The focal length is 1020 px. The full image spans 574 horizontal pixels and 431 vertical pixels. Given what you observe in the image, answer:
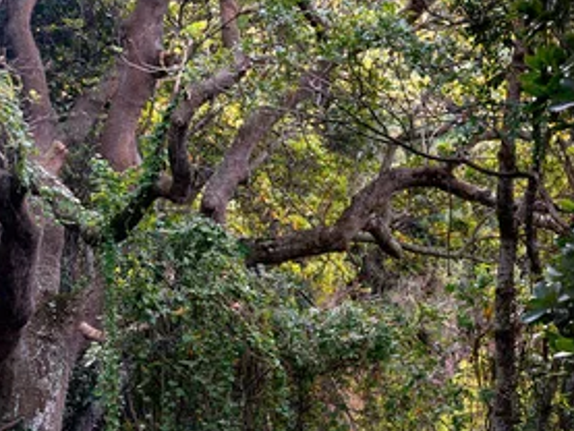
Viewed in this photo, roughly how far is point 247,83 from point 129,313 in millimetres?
1783

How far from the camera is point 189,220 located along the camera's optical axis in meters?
7.01

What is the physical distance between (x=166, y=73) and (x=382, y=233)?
2242 millimetres

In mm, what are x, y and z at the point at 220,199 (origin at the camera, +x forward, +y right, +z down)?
(8404, -537, -126)

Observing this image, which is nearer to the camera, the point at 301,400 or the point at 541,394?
the point at 541,394

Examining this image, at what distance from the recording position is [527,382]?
5898 millimetres

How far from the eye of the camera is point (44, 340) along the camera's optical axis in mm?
8707

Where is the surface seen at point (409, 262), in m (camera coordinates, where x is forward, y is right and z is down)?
(9.63, 1.16, 0.44)

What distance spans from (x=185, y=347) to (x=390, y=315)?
156 cm

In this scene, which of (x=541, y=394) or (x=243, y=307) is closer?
(x=541, y=394)

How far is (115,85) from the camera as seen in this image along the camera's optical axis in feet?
32.9

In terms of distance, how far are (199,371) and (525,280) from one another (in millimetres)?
2338

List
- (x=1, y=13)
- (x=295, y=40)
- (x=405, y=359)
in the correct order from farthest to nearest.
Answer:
(x=1, y=13) → (x=405, y=359) → (x=295, y=40)

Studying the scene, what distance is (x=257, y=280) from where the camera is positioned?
294 inches

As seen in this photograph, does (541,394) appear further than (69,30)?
No

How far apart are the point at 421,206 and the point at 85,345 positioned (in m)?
3.40

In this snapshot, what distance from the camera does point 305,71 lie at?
20.3ft

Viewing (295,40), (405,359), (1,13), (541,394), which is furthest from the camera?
(1,13)

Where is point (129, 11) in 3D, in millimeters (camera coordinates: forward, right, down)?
(10988, -1654, -2153)

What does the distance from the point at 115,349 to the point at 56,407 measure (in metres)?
2.00

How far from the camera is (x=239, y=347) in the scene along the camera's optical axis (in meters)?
7.01

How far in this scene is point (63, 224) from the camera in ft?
25.6

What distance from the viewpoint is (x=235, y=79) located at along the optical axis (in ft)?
24.5
